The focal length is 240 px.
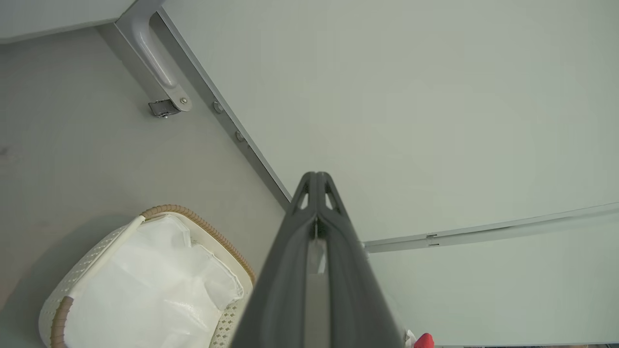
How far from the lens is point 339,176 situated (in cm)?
70.1

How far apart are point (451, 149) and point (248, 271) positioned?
1.809ft

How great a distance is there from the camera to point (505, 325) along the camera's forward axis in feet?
3.280

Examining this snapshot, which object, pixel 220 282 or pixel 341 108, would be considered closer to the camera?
pixel 220 282

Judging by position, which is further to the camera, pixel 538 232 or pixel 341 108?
pixel 538 232

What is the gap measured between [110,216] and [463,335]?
1.511 metres

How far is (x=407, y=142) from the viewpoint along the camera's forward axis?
598mm

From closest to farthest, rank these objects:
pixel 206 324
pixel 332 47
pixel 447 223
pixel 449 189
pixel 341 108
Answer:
pixel 206 324
pixel 332 47
pixel 341 108
pixel 449 189
pixel 447 223

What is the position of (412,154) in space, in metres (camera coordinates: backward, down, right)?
(-0.617, -0.031, 0.267)

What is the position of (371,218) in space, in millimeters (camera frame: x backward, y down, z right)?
(-780, 172, 200)

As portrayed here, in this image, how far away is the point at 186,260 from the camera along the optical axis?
41.7 centimetres

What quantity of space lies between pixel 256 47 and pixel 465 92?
1.541 ft

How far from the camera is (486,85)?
48.3cm

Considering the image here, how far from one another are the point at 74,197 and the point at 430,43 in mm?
690

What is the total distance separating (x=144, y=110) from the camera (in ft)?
1.654

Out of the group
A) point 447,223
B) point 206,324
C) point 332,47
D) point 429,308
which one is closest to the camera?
point 206,324

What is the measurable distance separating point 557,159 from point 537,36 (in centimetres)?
30.7

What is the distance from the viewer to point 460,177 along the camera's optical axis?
0.628m

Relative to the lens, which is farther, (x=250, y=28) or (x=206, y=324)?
(x=250, y=28)

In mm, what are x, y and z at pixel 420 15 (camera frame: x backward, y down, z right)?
(-438, -286, 207)

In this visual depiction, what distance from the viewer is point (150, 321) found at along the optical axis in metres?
0.357

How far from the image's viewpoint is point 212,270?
1.463 feet

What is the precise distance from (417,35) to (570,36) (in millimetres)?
272
